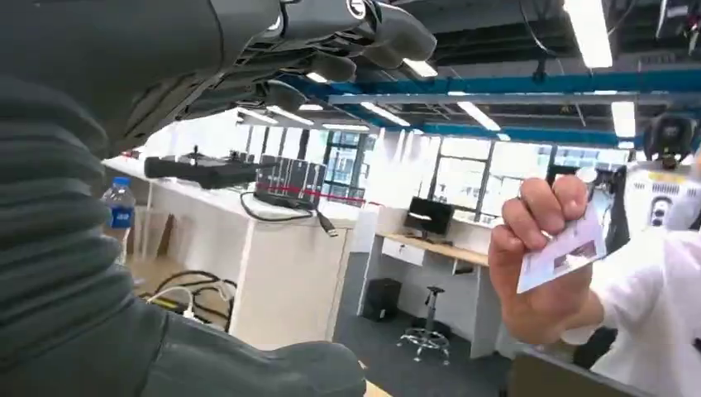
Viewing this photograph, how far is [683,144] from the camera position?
1.595 m

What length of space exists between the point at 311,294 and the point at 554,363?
423 mm

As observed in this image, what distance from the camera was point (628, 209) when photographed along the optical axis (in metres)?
1.505

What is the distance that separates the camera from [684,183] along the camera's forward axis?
1438 mm

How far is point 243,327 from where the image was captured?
480mm

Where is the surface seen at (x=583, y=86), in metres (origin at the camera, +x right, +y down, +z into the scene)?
(2.300, -1.206, 3.606)

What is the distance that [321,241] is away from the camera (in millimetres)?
561

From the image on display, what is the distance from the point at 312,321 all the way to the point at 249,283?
0.469 feet

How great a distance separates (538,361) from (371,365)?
2.049 metres

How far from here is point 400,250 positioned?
2.617 m

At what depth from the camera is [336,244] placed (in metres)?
0.586

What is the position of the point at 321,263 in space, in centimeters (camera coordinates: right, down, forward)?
(-5.9, 9.4, 56.8)

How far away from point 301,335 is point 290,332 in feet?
0.076

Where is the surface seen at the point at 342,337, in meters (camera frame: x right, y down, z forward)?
(-0.102, 0.876, 2.349)

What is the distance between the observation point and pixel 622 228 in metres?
1.522

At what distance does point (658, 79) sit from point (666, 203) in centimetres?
273.0

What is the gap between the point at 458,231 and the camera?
2.706 meters
